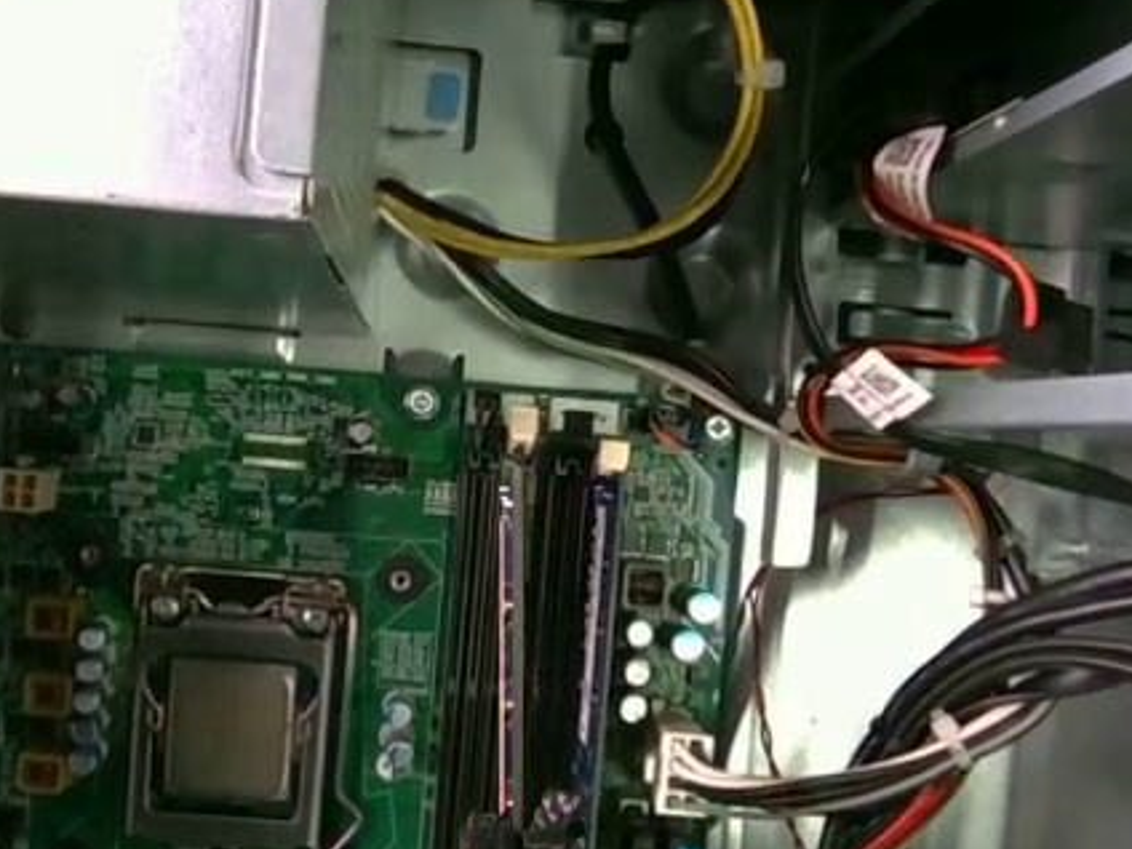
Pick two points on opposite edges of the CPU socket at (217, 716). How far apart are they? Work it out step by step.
Real span ~ 5.0 cm
Endpoints: (134, 713), (344, 722)
Span in pixels = sqrt((344 - 134)**2 + (722 - 713)**2) = 210 px
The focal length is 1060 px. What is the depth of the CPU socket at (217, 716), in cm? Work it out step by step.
Distance from the camera = focal length * real span / span in pixels = 1060 * 5.0 / 210 = 25.2 cm
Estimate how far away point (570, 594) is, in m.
0.251
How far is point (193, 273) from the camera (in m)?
0.171
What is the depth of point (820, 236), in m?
0.266
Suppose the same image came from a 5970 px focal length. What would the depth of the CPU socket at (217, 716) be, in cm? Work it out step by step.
Distance from the camera = focal length * real span / span in pixels = 5970 * 5.0 / 210 = 142.1 cm
